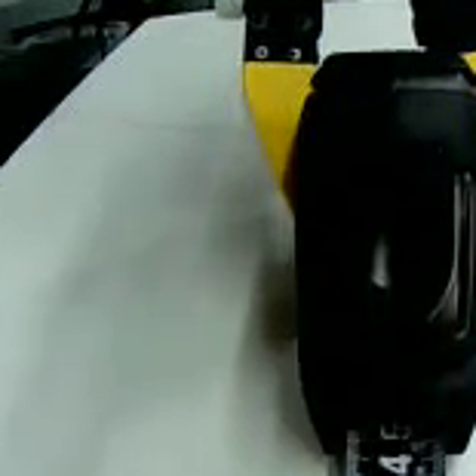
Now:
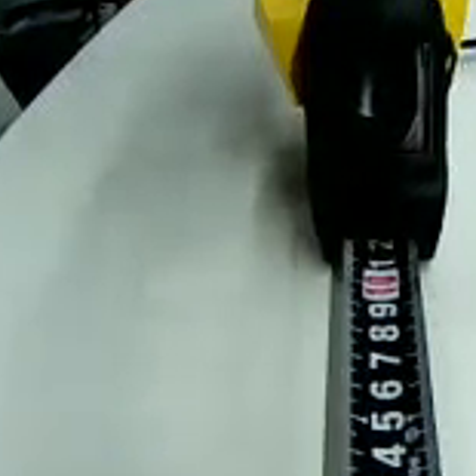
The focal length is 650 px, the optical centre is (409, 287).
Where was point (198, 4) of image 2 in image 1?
[196, 49]
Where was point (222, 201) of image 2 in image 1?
[199, 330]
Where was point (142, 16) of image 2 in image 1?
[134, 59]
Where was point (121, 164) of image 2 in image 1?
[86, 264]
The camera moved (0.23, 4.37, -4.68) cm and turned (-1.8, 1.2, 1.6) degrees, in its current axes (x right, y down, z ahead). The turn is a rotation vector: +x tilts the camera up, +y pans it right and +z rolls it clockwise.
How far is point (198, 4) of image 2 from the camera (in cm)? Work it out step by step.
Same point in image 1: (196, 49)
Lens distortion: too large to triangulate
Depth ≈ 45.9 cm
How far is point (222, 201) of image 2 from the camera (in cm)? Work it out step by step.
Same point in image 1: (199, 330)
Lens distortion: too large to triangulate
Depth ≈ 24.7 cm
